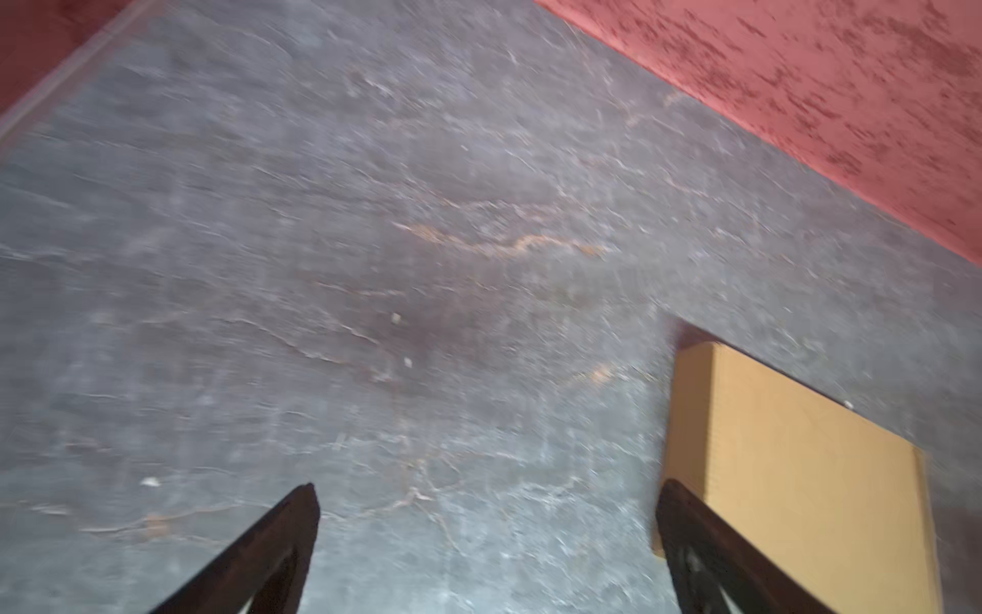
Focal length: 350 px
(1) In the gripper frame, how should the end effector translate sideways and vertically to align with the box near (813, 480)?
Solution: 233 mm right, 126 mm down
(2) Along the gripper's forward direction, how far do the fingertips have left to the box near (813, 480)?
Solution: About 102 mm
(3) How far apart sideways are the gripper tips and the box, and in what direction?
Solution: 233 mm right
